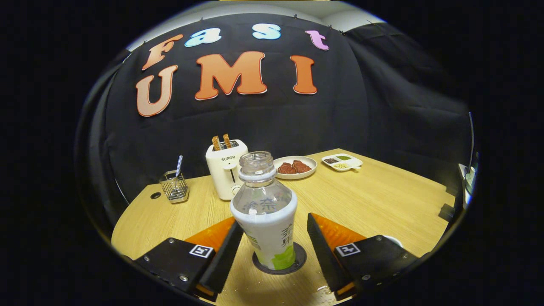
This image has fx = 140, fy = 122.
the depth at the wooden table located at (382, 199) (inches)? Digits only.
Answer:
11.2
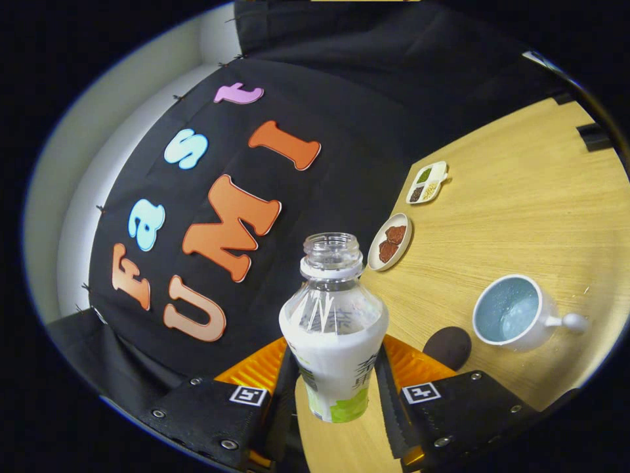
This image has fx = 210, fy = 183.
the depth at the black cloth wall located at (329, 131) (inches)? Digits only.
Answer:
31.7
